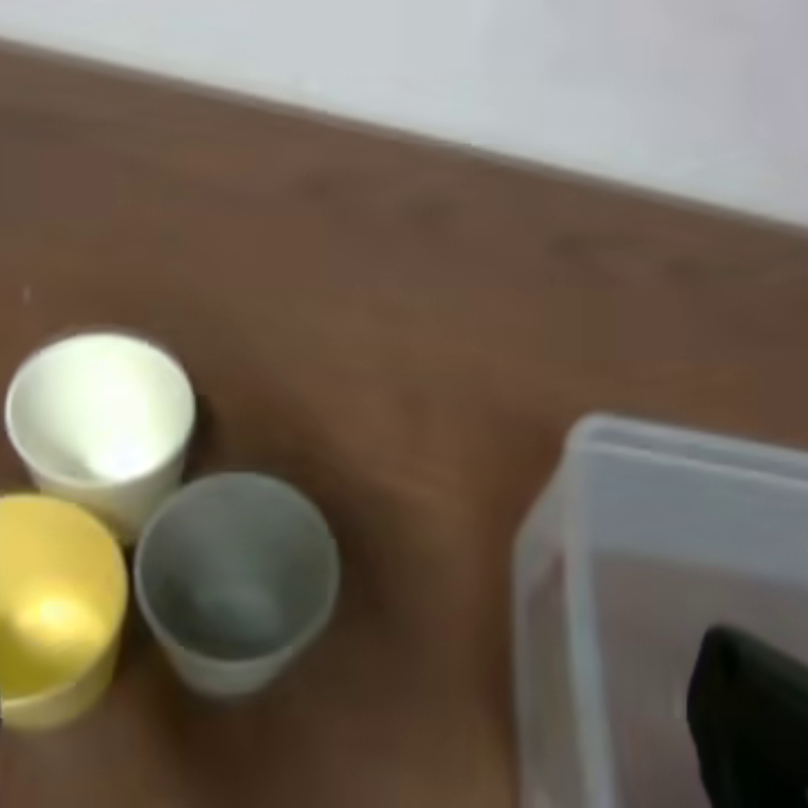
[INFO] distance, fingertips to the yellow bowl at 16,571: 246 millimetres
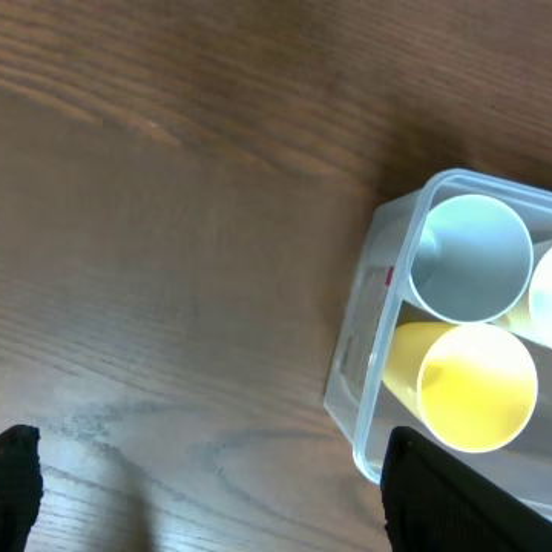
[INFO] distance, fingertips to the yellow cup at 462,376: 285 millimetres
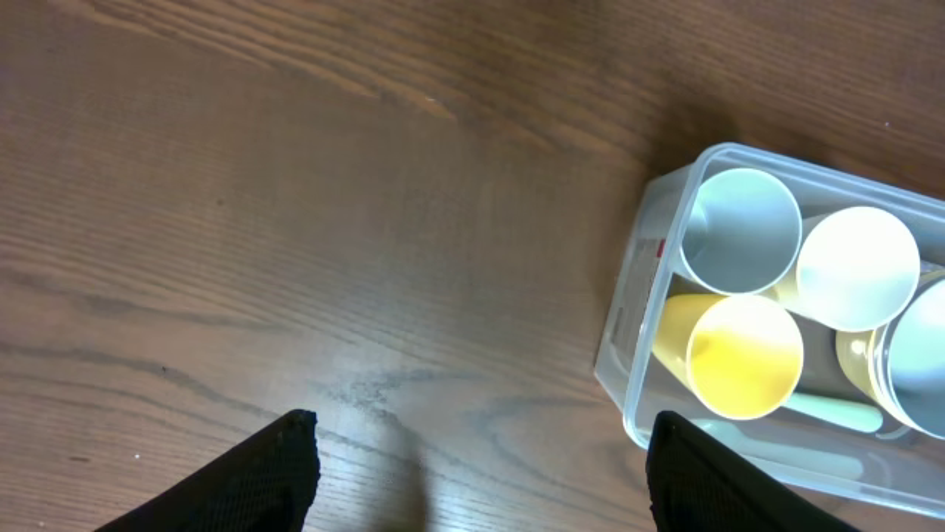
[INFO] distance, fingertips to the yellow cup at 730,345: 286 millimetres
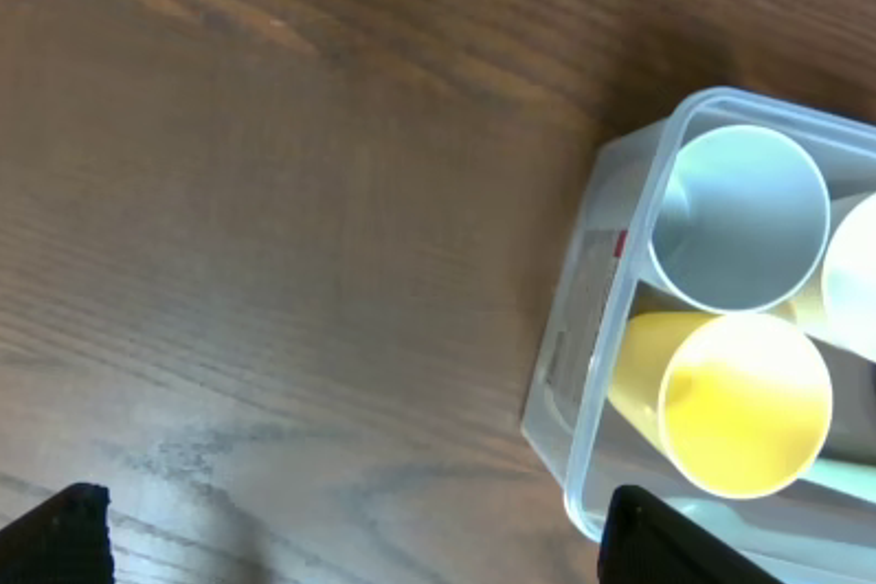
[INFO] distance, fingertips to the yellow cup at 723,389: 285 millimetres
